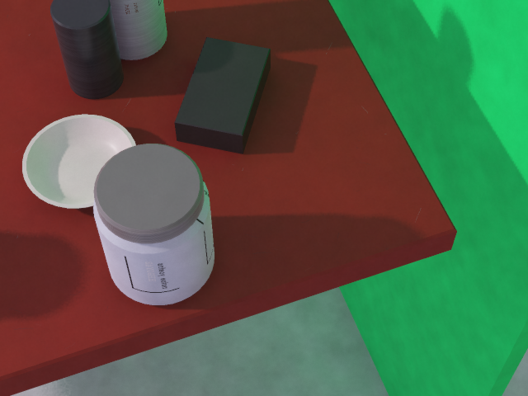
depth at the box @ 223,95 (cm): 71.5
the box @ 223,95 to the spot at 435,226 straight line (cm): 18.3
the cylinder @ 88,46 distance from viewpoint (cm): 69.3
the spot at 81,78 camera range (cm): 72.3
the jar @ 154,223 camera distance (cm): 57.1
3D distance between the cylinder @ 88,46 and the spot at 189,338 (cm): 82.1
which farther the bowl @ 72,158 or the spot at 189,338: spot at 189,338
